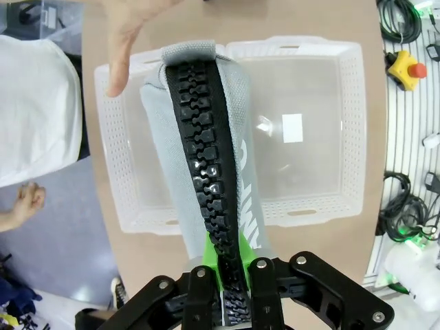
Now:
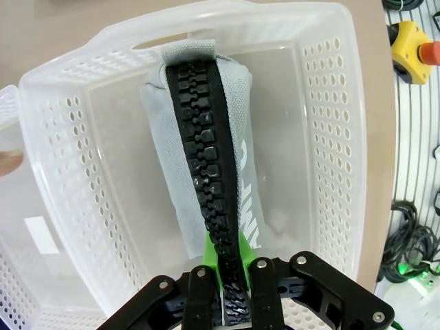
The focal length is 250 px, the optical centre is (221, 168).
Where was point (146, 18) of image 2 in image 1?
[289, 38]
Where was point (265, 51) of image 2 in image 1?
[323, 60]
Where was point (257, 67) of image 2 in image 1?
[319, 67]
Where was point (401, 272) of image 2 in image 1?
[401, 232]
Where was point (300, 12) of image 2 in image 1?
[341, 45]
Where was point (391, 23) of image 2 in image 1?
[394, 51]
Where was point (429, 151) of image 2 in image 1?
[419, 140]
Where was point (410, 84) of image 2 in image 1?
[404, 91]
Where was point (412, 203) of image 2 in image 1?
[407, 176]
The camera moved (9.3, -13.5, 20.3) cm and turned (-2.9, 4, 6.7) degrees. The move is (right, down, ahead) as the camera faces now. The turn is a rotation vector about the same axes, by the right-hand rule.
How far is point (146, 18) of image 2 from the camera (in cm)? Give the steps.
In image 1: (289, 38)
Lens distortion: too large to triangulate
Depth ≈ 11.4 cm
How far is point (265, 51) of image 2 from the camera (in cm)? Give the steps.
In image 1: (323, 60)
Lens distortion: too large to triangulate
Depth ≈ 18.8 cm
